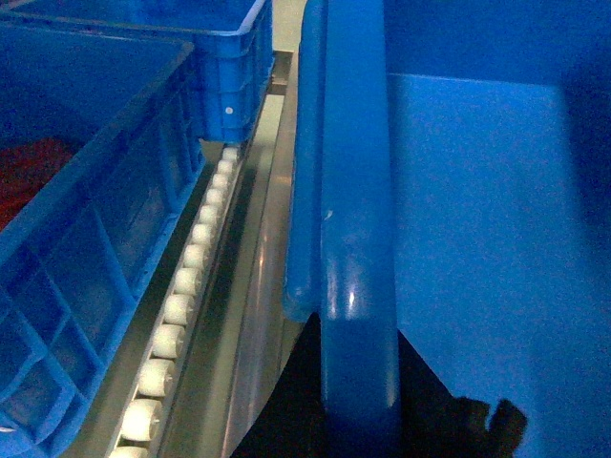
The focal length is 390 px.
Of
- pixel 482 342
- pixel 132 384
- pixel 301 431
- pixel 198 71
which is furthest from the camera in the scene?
pixel 198 71

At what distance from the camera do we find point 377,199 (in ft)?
0.267

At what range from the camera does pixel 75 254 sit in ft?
0.872

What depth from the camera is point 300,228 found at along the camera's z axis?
0.312ft

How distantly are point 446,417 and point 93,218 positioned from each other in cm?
28.5

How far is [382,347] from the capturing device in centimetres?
7.1

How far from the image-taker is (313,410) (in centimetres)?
6.8

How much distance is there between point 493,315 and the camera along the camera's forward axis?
0.235 meters

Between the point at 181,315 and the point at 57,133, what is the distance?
0.324m

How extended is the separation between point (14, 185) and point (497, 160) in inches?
19.09

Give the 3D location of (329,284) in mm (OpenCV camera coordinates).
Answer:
(3, 9, 77)

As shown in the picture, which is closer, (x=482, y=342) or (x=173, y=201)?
(x=482, y=342)

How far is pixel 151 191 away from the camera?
1.262 feet

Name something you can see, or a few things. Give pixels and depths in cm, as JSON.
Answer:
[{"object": "blue box", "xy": [87, 211], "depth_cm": 27.1}]

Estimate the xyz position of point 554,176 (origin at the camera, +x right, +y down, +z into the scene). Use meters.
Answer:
(0.174, -0.046, 0.278)

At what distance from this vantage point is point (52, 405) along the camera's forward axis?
26.1 centimetres

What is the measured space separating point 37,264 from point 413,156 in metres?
0.254

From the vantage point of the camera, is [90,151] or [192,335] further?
[192,335]
